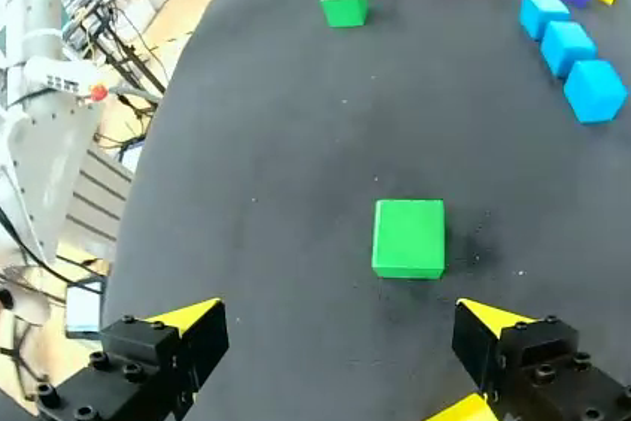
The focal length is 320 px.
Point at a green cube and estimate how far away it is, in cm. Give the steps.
Position in the image: (409, 226)
Edge pixels: (373, 239), (443, 239)
Apparent size = 443 − 373 = 70 px
Physical size ≈ 2.9 cm
Depth = focal length × physical size ÷ apparent size = 320 × 2.9 ÷ 70 = 13.3 cm
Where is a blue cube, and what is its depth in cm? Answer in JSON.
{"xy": [595, 91], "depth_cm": 14.0}
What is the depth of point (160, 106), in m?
0.25
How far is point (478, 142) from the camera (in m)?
0.17
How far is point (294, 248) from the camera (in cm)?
16.7
